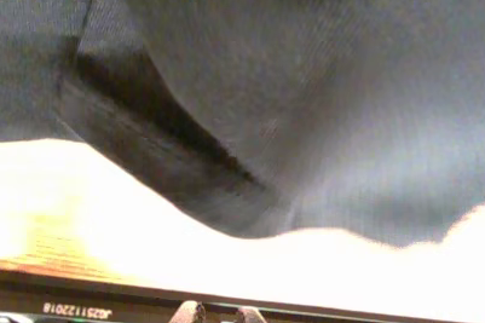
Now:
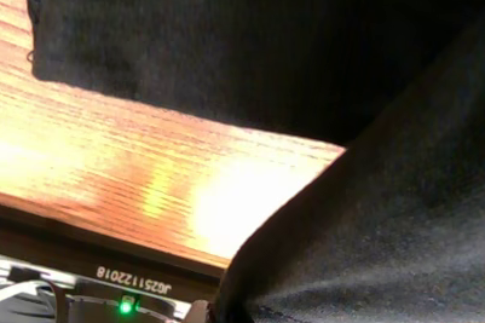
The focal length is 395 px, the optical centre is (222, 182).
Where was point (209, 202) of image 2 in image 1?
[91, 225]
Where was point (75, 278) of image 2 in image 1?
[28, 317]
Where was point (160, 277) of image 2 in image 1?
[100, 305]
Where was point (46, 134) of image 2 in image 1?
out of view
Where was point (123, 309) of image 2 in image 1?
out of view
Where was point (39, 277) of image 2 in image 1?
out of view
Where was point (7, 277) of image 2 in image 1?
out of view
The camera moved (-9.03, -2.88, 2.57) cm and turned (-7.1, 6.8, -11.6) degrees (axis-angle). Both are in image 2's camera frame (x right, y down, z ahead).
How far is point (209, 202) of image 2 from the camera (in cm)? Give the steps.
Same point in image 1: (91, 225)
Lens distortion: small
With the camera's turn undone = (91, 225) rotated by (7.1, -6.8, 11.6) degrees = (36, 144)
Shift in x = 36 − 209 = -173 px
Pixels from centre = 36 − 222 = -186 px
Depth = (focal length × move right − pixels from centre × move ahead) ÷ shift = (395 × (-9.03) − (-186) × 2.57) ÷ (-173) = (-3566.85 − (-478.02)) ÷ (-173) = -3088.83 ÷ (-173) = 17.9 cm
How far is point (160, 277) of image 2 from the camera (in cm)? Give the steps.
Same point in image 1: (100, 305)
Lens distortion: small
With the camera's turn undone = (100, 305) rotated by (7.1, -6.8, 11.6) degrees = (33, 226)
Shift in x = 33 − 160 = -127 px
Pixels from centre = 33 − 222 = -189 px
Depth = (focal length × move right − pixels from centre × move ahead) ÷ shift = (395 × (-9.03) − (-189) × 2.57) ÷ (-127) = (-3566.85 − (-485.73)) ÷ (-127) = -3081.12 ÷ (-127) = 24.3 cm
